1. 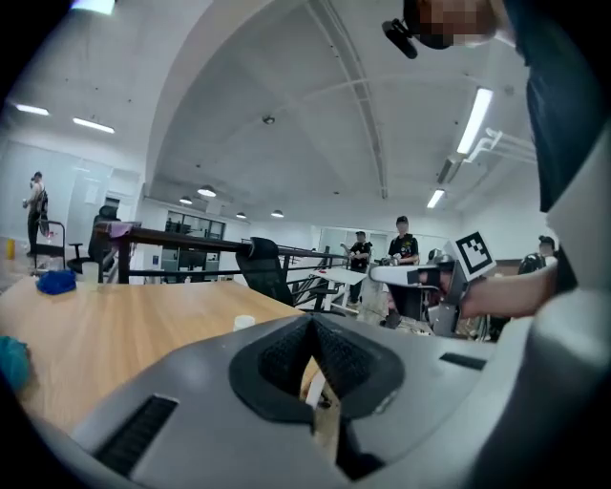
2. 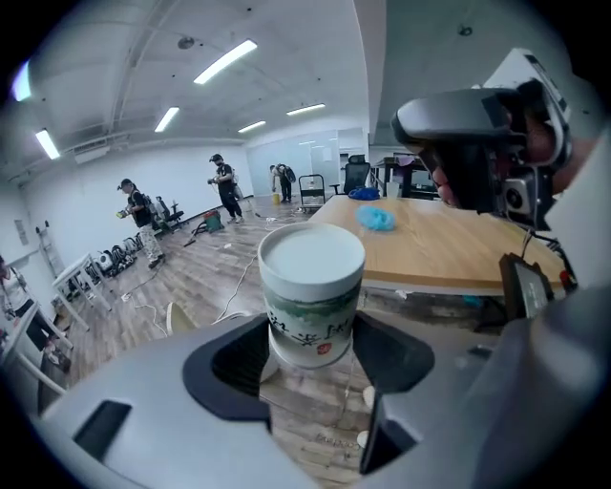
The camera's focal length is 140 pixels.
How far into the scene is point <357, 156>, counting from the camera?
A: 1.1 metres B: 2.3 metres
B: 2.3 metres
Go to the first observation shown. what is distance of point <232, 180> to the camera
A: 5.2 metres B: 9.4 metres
A: 5.2 metres
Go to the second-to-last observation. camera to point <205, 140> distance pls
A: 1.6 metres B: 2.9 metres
B: 2.9 metres
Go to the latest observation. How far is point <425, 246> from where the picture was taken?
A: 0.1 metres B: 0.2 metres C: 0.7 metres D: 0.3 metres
D: 0.3 metres
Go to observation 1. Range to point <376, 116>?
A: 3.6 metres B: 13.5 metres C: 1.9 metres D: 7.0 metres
C: 1.9 metres
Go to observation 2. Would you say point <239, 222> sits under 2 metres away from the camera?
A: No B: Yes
A: No
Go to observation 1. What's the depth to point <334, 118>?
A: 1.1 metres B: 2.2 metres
B: 2.2 metres
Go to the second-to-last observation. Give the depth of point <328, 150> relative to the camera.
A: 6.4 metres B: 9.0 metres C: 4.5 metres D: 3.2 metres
D: 3.2 metres
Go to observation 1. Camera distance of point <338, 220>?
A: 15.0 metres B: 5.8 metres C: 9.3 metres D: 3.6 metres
B: 5.8 metres
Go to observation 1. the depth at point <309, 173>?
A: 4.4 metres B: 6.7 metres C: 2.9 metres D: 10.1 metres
A: 4.4 metres
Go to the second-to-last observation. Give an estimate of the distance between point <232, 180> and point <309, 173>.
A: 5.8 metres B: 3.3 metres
B: 3.3 metres
